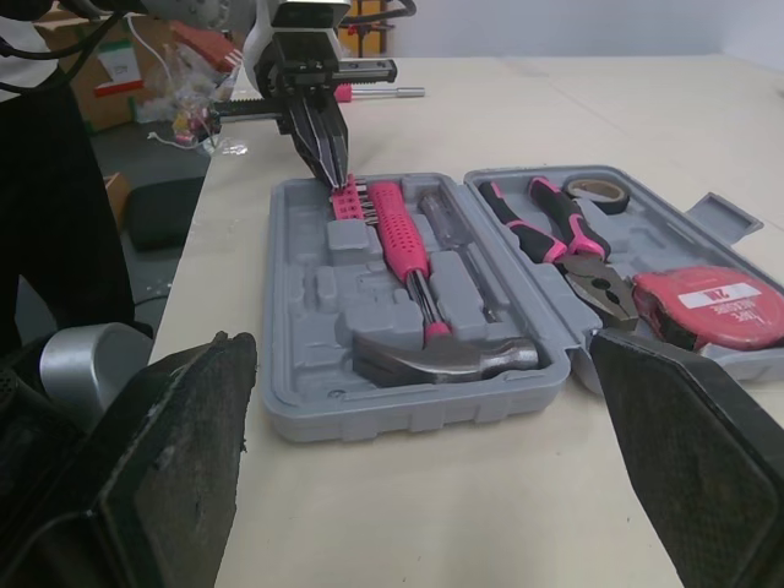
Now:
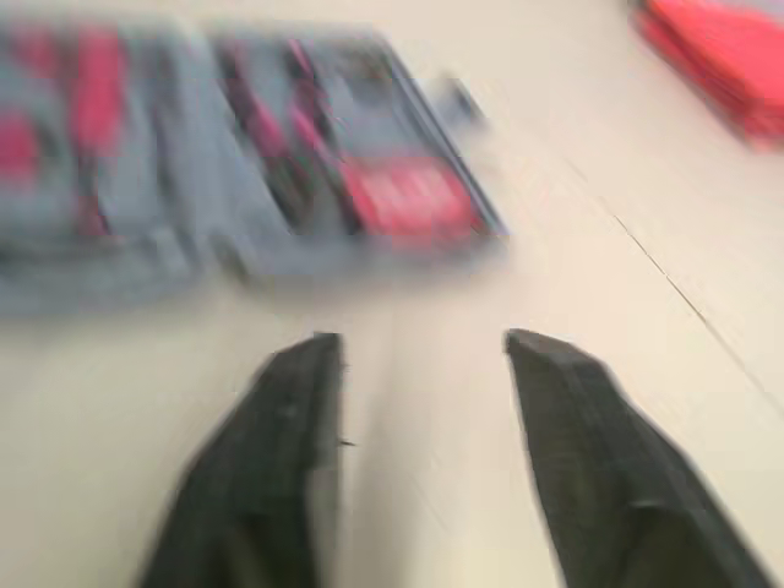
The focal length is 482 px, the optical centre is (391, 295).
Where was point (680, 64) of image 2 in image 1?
out of view
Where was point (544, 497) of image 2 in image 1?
on the gripper
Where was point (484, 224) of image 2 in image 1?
out of view
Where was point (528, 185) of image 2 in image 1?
out of view
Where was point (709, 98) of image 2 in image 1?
out of view
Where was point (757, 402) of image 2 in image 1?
out of view
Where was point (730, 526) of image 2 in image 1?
on the gripper
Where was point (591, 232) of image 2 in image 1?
out of view
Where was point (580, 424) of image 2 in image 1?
on the gripper
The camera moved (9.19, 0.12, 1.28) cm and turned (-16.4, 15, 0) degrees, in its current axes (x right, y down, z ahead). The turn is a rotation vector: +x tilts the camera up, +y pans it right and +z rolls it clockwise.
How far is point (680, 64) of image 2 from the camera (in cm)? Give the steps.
In image 1: out of view, so can't triangulate
Depth by eye ~ 45.7 cm
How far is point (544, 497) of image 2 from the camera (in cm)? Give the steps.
In image 1: it moves with the camera, so can't triangulate
Depth by eye ~ 7.9 cm
